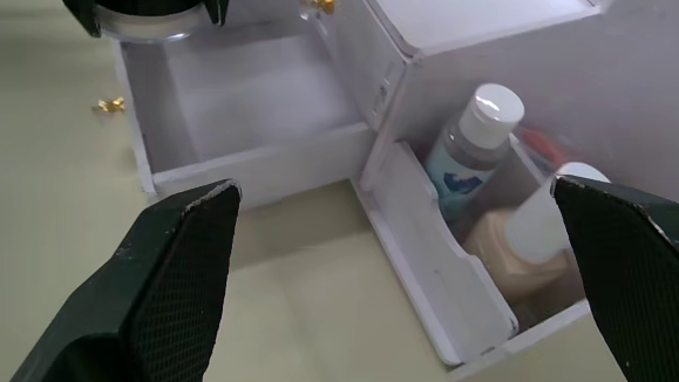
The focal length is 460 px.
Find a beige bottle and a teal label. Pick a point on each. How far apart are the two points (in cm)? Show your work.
Beige bottle: at (522, 243), depth ≈ 19.9 cm
Teal label: at (456, 183), depth ≈ 22.5 cm
Offset across the image ≈ 3.3 cm
Depth offset = 22.5 − 19.9 = 2.6 cm
Distance = √(offset across the image² + depth offset²) = √(3.3² + 2.6²) = 4.2 cm
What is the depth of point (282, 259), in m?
0.253
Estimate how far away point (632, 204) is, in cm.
7.6
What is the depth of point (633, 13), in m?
0.251
